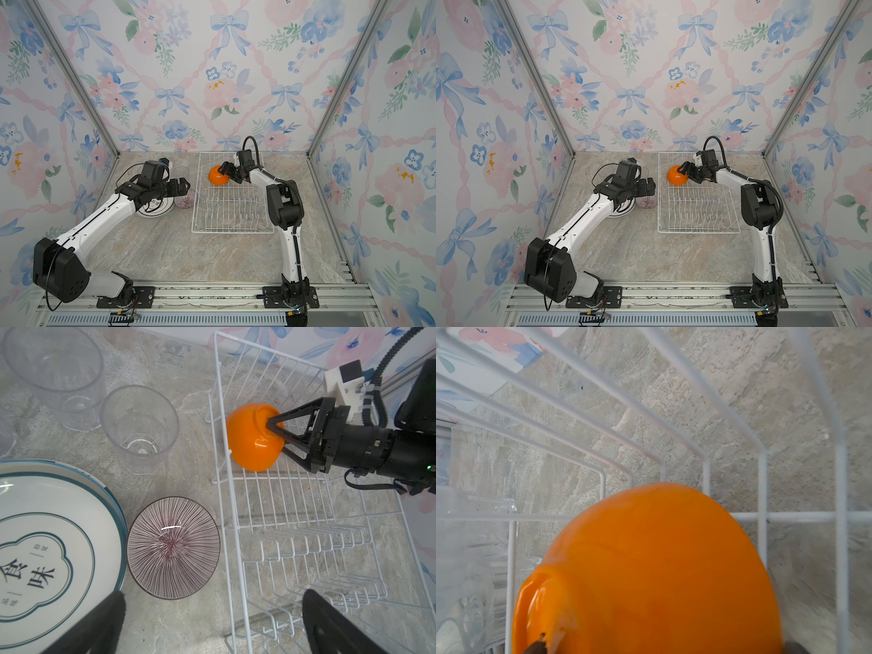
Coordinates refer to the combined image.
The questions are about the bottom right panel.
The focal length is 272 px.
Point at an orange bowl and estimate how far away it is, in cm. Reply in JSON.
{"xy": [654, 594], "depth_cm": 7.5}
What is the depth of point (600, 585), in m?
0.08
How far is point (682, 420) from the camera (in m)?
0.16
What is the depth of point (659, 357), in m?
0.18
